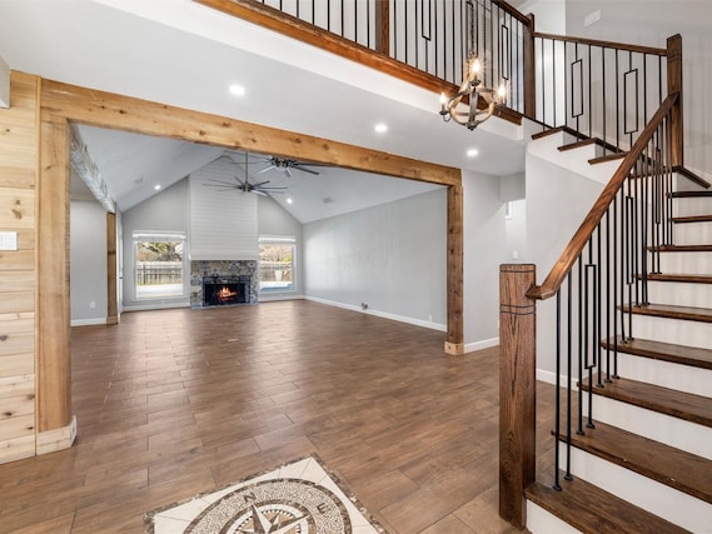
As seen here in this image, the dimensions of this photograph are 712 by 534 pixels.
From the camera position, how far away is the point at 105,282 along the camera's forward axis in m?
7.04

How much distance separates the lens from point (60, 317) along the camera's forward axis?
2381 mm

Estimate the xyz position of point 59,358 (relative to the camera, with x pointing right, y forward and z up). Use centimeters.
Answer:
(-205, 237, -63)

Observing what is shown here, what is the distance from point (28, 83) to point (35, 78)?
6cm

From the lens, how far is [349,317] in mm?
7828

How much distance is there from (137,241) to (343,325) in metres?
6.20

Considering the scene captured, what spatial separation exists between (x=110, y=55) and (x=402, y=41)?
3106 mm

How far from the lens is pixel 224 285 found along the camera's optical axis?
9989 millimetres

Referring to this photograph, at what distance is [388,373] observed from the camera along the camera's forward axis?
13.0 feet

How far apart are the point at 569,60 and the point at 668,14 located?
3.27 feet

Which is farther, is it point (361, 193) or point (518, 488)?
point (361, 193)

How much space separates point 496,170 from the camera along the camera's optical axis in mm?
4752

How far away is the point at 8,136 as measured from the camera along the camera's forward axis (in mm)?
2241

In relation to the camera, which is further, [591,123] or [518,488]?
[591,123]

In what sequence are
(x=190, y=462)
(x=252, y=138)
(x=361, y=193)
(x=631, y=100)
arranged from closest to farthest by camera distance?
(x=190, y=462), (x=252, y=138), (x=631, y=100), (x=361, y=193)

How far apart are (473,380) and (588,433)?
2.06 metres

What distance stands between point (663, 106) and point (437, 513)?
323cm

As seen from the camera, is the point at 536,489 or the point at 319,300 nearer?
the point at 536,489

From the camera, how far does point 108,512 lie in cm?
182

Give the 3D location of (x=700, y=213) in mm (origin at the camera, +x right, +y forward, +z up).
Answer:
(2835, 2731, 443)

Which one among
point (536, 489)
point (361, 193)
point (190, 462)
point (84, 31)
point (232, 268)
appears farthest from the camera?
point (232, 268)

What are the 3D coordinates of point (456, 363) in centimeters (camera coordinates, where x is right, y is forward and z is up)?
(128, 429, -123)

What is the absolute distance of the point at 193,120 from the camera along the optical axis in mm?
2799
